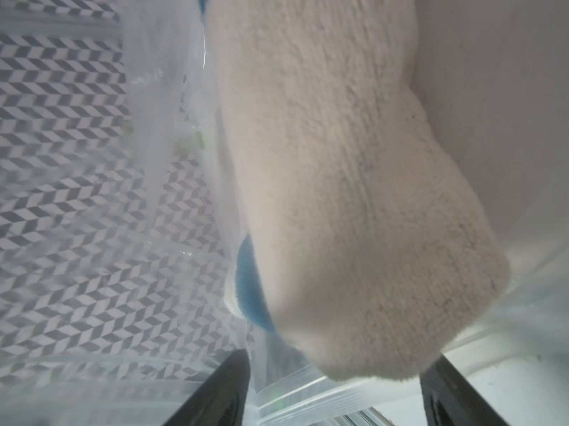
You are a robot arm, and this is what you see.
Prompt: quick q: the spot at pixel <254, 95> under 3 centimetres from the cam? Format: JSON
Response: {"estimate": false}

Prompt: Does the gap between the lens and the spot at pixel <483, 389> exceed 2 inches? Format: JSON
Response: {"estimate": true}

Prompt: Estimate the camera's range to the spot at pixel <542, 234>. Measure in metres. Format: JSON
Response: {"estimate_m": 0.063}

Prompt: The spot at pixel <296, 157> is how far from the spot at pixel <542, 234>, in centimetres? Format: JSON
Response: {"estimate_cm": 7.4}

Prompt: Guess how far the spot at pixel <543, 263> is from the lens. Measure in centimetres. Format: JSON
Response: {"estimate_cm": 6.4}

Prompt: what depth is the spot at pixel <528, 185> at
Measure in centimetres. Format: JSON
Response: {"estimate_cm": 6.2}

